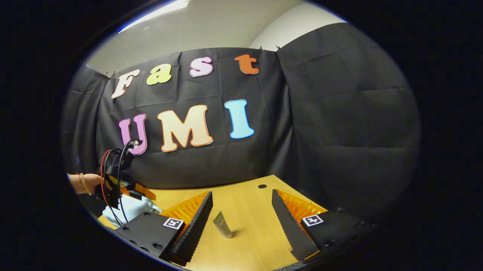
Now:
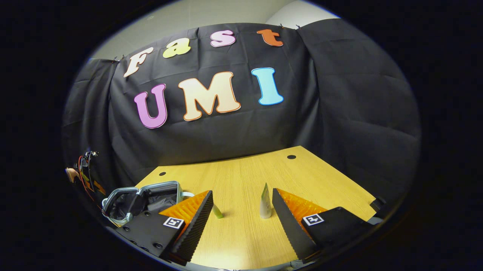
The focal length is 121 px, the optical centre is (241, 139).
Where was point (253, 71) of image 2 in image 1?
[226, 104]
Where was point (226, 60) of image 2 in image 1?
[202, 92]
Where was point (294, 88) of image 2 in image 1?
[265, 120]
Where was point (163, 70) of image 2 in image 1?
[145, 98]
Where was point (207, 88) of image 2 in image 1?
[183, 121]
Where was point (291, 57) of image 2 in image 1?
[265, 86]
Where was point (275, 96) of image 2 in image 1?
[246, 129]
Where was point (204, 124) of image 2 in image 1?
[180, 155]
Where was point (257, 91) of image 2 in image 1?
[229, 125]
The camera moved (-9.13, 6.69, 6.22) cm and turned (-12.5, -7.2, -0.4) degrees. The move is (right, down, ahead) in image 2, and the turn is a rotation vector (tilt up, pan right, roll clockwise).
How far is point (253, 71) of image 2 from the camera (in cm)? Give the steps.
Same point in image 1: (226, 104)
Lens distortion: too large to triangulate
Depth ≈ 74.4 cm
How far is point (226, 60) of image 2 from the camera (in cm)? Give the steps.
Same point in image 1: (202, 92)
Lens distortion: too large to triangulate
Depth ≈ 71.2 cm
